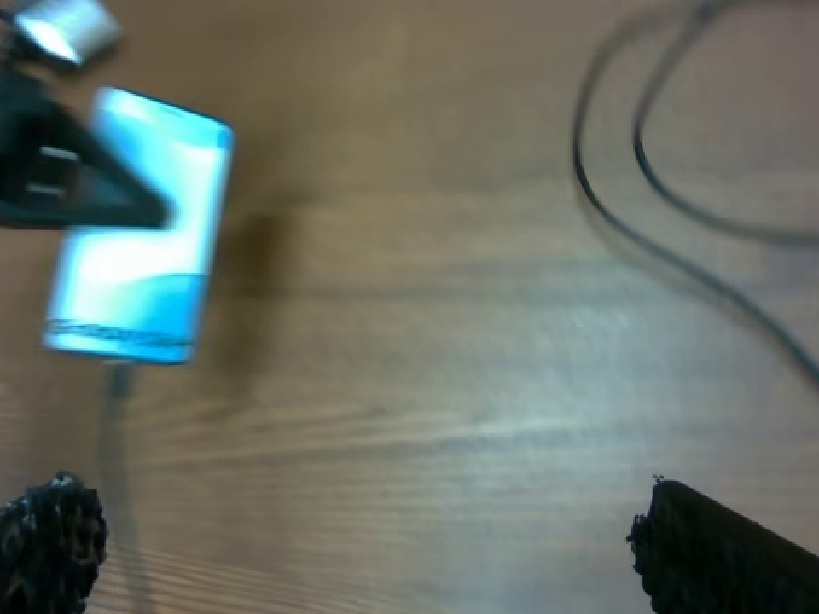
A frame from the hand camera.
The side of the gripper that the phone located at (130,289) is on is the left.
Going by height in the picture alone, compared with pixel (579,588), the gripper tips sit higher.
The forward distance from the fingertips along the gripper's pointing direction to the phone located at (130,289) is 8.6 in.
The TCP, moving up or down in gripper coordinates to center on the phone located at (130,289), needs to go 2.1 in down.
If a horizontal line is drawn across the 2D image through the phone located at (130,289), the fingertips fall below it.
